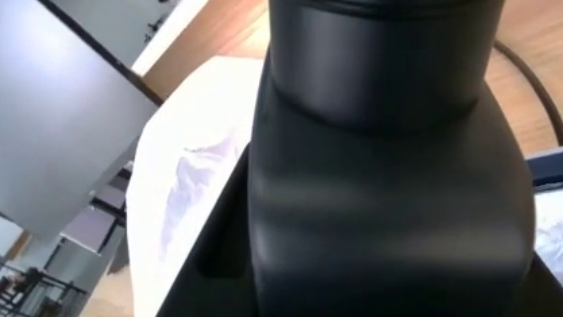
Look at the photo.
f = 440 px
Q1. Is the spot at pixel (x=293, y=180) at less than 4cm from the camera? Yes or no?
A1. No

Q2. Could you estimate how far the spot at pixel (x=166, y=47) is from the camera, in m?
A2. That's 0.525m.

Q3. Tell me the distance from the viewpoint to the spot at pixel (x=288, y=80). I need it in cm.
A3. 6.8cm from the camera.

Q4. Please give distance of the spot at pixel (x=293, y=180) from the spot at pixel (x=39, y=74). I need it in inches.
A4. Just about 26.5in.

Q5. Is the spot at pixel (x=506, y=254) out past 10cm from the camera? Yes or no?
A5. No

